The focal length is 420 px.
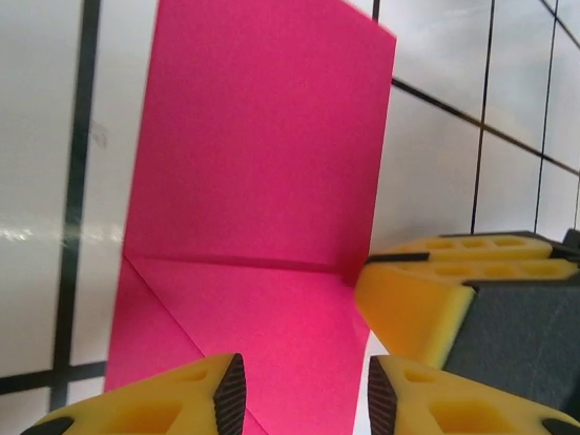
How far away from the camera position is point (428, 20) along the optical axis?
184 mm

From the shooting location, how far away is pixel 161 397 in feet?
0.235

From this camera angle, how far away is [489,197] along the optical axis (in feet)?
0.780

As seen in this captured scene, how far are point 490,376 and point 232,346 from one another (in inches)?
2.90

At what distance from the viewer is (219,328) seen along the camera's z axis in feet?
0.402

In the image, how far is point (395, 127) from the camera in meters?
0.173

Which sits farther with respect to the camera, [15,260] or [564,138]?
[564,138]

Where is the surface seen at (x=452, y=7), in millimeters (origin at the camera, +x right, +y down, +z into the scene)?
(78, -101, 197)

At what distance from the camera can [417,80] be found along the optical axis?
0.597ft

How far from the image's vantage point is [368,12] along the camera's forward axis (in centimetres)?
15.7

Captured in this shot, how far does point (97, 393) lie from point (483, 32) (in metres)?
0.240

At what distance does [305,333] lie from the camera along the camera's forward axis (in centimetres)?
14.6

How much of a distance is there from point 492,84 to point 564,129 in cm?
13.7

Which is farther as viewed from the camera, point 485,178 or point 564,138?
point 564,138

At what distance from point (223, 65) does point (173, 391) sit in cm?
8.6

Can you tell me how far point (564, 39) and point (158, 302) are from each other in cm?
35.0

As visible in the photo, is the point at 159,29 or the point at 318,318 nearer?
the point at 159,29

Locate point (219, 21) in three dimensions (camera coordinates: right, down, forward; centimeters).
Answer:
(-2.0, -5.4, 11.6)

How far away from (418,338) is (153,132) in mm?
91

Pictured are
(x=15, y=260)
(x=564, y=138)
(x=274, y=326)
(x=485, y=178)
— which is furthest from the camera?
(x=564, y=138)

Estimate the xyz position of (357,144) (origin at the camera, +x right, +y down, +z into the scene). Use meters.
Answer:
(0.026, -0.028, 0.158)

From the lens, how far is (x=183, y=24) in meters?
0.109

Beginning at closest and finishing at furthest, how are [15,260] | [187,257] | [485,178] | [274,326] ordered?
[15,260] → [187,257] → [274,326] → [485,178]
